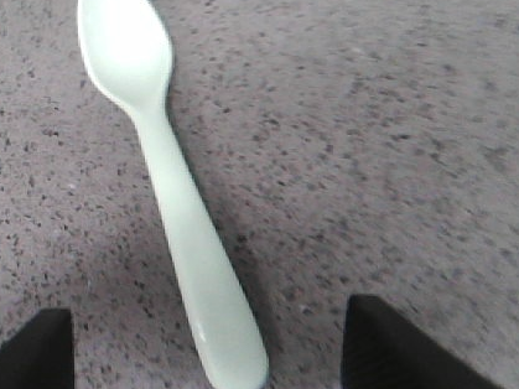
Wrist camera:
in-plane offset from the tool axis to the spoon at (x=124, y=41): 0.028 metres left, then 0.039 metres up
distance from camera to the spoon at (x=124, y=41): 0.232 metres
